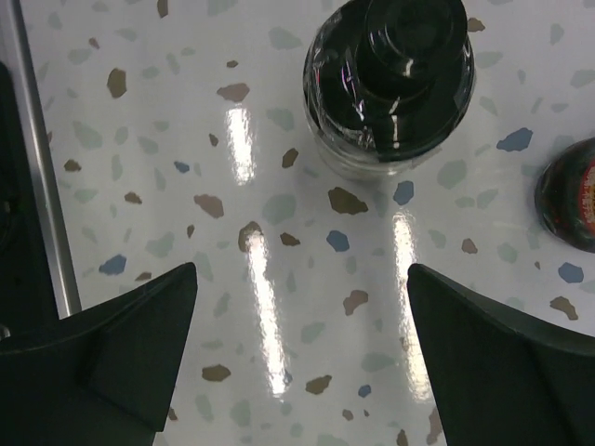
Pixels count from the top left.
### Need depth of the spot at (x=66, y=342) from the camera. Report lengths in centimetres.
7.2 cm

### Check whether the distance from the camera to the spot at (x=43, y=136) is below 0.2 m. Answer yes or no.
no

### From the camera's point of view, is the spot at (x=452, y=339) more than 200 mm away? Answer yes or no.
no

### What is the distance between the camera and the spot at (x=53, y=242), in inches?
9.9 in

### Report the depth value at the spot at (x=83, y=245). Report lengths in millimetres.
254 mm

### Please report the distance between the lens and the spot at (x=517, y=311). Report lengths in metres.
0.093 m

